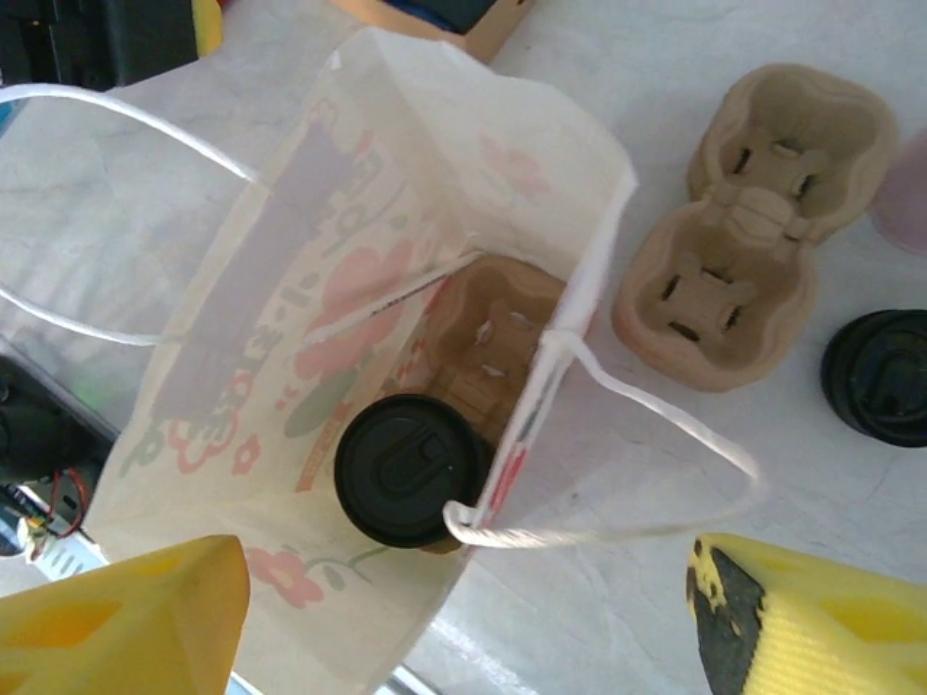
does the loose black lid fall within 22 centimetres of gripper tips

No

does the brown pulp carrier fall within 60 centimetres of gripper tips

Yes

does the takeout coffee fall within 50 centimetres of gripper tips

Yes

